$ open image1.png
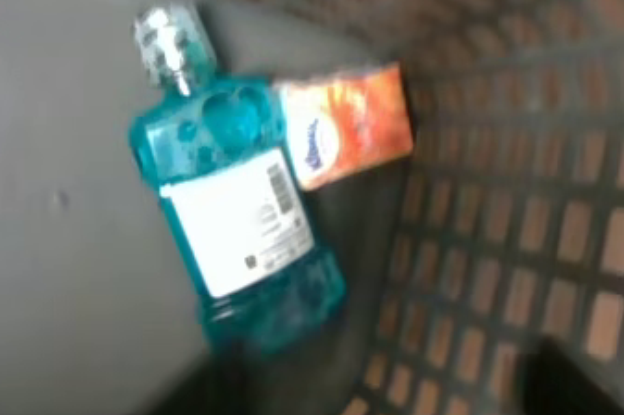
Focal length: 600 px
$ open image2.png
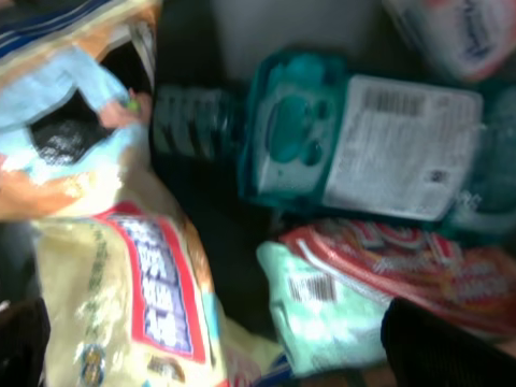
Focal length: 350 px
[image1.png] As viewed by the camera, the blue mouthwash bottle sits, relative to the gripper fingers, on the left.
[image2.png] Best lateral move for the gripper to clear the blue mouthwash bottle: left.
